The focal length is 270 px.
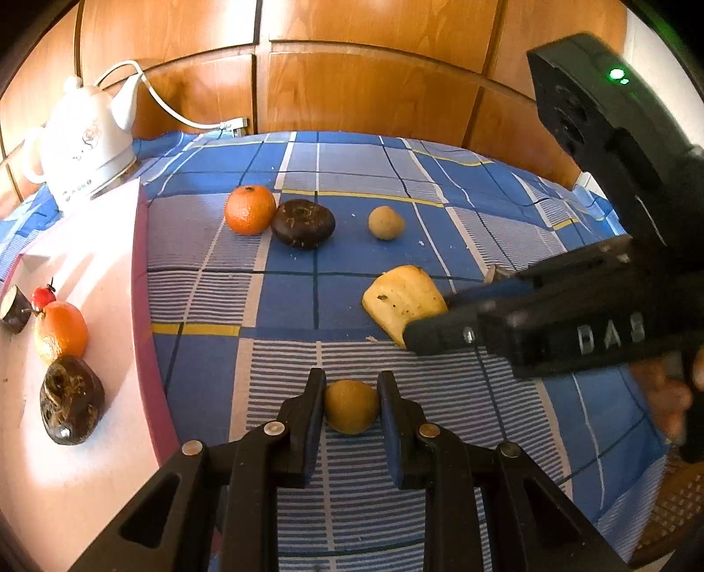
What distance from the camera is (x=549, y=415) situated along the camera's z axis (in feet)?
0.406

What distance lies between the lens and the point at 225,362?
126 mm

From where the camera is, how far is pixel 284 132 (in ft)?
1.171

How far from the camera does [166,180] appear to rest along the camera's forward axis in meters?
0.234

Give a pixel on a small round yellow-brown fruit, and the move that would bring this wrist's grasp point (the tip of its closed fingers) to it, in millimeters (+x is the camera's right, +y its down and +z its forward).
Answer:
[351,407], offset (1, 5, -30)

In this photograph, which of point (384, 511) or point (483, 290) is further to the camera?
point (483, 290)

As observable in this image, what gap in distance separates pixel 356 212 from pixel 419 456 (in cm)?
20.4

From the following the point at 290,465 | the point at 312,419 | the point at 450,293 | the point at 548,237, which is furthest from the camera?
the point at 548,237

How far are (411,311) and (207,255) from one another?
0.144m

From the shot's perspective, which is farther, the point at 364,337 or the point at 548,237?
the point at 548,237

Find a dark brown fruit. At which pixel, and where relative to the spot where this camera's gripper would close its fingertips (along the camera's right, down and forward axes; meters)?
(302, 224), offset (-0.031, -0.090, 0.042)

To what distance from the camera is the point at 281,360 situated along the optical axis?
5.21 inches

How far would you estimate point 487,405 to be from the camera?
0.421 feet

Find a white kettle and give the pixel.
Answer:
(84, 145)

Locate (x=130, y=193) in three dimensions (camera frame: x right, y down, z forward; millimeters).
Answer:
(-214, -111, 182)

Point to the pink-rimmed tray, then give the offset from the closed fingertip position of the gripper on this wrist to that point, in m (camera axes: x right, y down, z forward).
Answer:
(141,282), offset (-0.128, -0.050, -0.001)

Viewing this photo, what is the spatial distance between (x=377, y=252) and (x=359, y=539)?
0.592 ft

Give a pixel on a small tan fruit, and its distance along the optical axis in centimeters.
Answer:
[386, 222], 19.6 centimeters

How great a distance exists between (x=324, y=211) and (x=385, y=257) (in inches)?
2.21

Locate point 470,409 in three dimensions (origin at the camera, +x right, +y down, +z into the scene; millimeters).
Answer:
(64, 55, 126)

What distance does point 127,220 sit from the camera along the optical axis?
18.2cm

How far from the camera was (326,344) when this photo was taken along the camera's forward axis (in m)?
0.143
